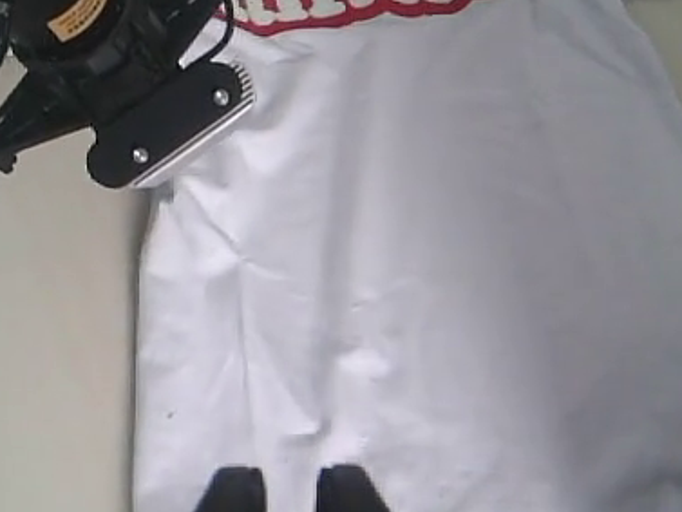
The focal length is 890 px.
Estimate how far from the lens pixel <100, 76> is. Measure in centimetres. Number only.
36.3

what is distance of pixel <652, 456> to the camera
Measure in centimetres. Number only.
47.4

What distance separates the whole shirt at <433, 246> from the camera? Measure in centimetres. Number only.
52.0

Check whether the distance from the camera to pixel <377, 181> is below 100 cm. Return a boolean.
True

